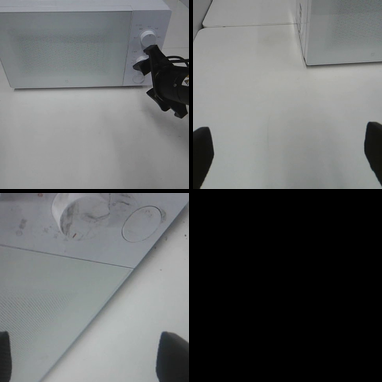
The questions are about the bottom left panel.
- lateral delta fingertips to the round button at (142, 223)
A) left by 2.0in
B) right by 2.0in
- B
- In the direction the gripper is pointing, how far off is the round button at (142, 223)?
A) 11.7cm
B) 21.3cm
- A
